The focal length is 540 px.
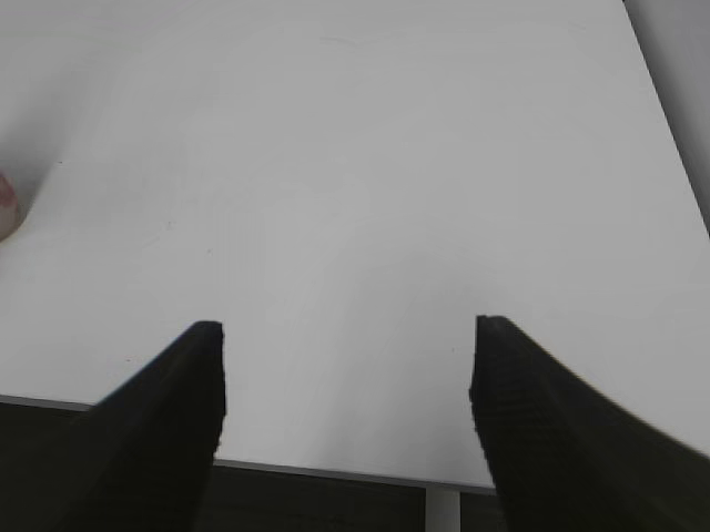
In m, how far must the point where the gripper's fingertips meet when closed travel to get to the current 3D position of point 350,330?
0.257

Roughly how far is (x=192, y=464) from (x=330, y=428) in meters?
0.251

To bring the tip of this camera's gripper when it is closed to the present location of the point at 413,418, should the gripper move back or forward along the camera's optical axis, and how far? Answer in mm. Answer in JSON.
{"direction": "forward", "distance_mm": 221}

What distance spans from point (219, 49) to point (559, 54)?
1.123 feet

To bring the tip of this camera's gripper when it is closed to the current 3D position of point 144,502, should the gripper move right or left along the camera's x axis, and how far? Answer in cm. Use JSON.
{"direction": "left", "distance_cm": 2.9}

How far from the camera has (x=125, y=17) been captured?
1.898 feet

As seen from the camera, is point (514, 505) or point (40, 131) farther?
point (40, 131)

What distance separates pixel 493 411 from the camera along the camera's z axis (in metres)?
0.108

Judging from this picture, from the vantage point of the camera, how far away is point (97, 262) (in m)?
0.405

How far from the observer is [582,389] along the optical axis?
3.48 inches

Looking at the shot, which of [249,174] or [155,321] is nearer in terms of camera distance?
[155,321]

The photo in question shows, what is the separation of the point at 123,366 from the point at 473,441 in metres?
0.229

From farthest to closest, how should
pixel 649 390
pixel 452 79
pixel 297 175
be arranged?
pixel 452 79, pixel 297 175, pixel 649 390

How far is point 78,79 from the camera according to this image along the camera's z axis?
1.711 feet

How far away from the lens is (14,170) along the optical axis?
1.496 ft

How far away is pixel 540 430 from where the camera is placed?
86 millimetres

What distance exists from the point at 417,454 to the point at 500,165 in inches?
9.94

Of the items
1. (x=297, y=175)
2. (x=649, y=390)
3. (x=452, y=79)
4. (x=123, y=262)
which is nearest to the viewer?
(x=649, y=390)

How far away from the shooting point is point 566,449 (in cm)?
7.6

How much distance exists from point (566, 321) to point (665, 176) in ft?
0.576

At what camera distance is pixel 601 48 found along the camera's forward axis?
0.558 metres

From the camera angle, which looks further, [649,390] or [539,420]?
[649,390]

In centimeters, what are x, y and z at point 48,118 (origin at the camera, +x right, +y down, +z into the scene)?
(-27.7, -11.5, 49.2)

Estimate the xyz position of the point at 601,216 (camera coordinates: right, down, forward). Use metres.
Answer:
(0.194, -0.023, 0.435)

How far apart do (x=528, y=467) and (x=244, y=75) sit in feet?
1.643

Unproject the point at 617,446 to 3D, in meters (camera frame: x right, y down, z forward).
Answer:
(0.034, 0.027, 0.073)

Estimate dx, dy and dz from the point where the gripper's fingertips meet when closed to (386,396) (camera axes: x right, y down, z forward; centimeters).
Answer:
(2.0, 7.1, 22.9)
